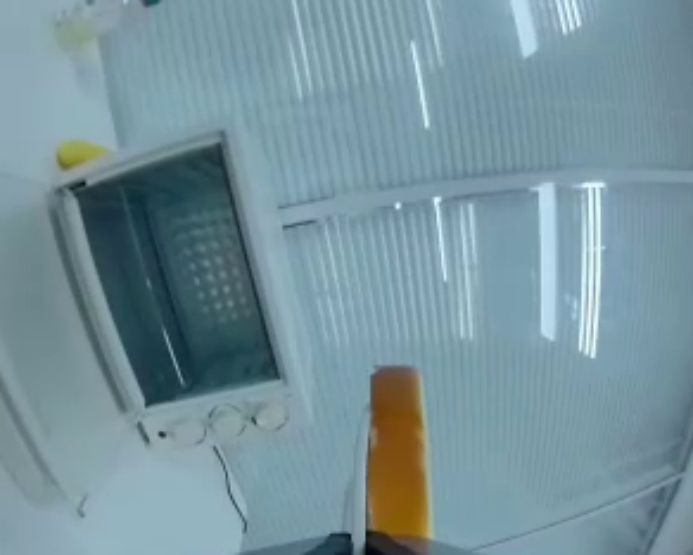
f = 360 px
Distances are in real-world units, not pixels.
Measured point to point, the spot at <131, 530> and the spot at <466, 539> are 1.06 m apart.
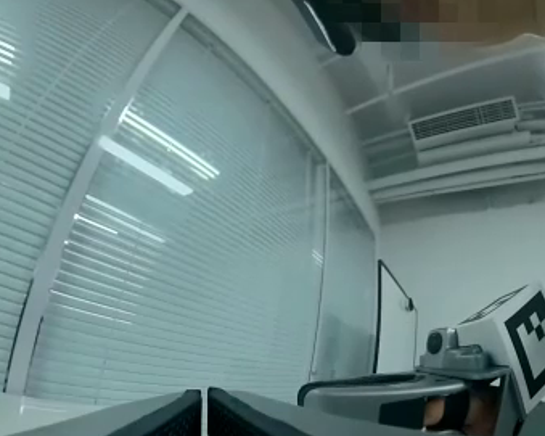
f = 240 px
Measured point to point, the spot at <372, 180> and the spot at <335, 143> are 1.04 m apart.
